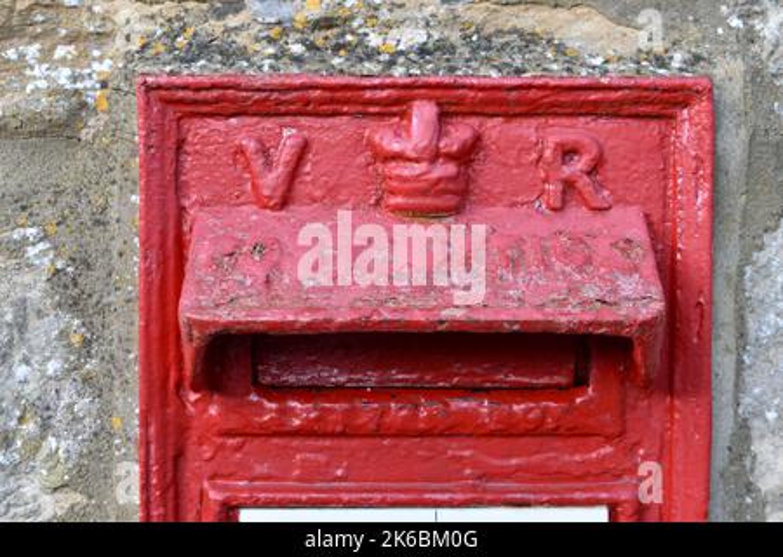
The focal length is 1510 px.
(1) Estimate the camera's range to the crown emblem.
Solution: 0.658 metres
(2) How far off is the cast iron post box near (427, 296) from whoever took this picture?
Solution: 0.626 metres
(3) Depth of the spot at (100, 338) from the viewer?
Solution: 0.692 metres
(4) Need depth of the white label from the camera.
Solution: 0.677 metres
